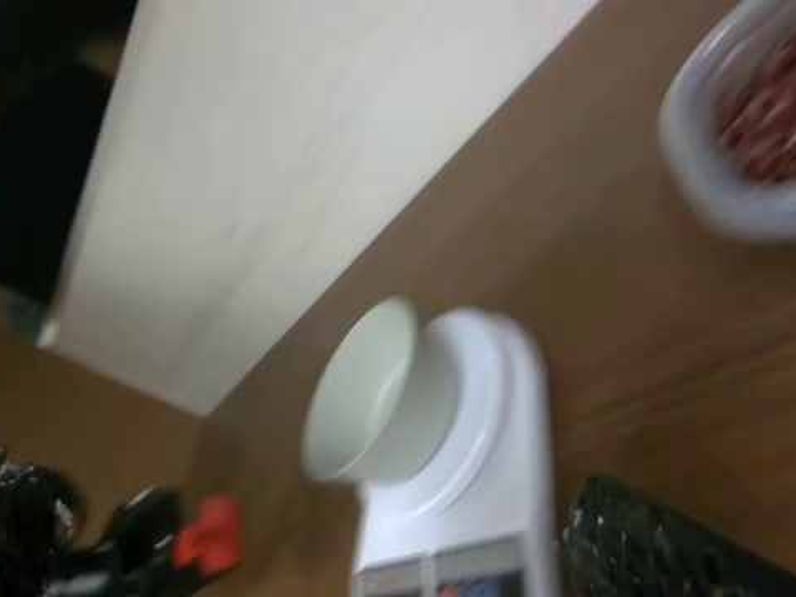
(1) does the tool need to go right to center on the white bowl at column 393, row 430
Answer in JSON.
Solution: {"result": true}
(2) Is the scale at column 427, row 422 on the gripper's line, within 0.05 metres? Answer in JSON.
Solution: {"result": false}
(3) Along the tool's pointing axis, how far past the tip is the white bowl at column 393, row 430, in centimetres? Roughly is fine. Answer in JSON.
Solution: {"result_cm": 16}
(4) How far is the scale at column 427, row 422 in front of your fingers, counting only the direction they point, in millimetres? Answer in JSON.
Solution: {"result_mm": 171}
